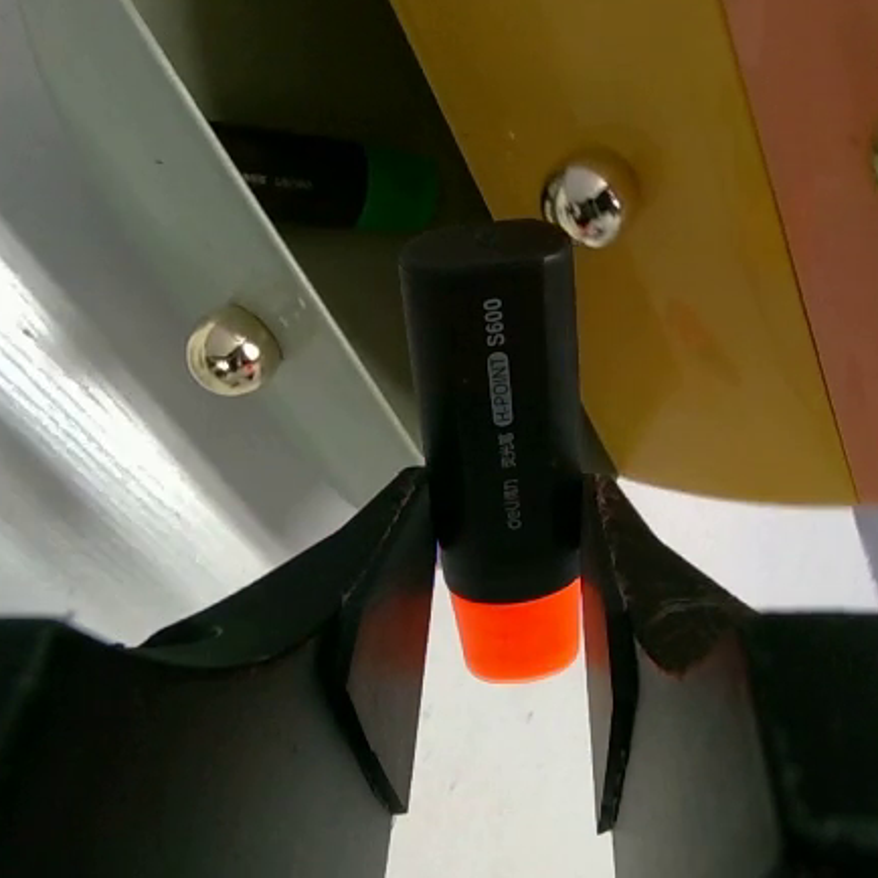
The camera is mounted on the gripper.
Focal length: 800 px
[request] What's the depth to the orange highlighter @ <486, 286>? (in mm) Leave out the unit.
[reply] 109
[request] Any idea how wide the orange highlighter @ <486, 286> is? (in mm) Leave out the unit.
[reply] 25
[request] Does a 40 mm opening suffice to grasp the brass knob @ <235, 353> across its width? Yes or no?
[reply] Yes.
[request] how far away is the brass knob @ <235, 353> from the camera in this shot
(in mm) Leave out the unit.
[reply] 199
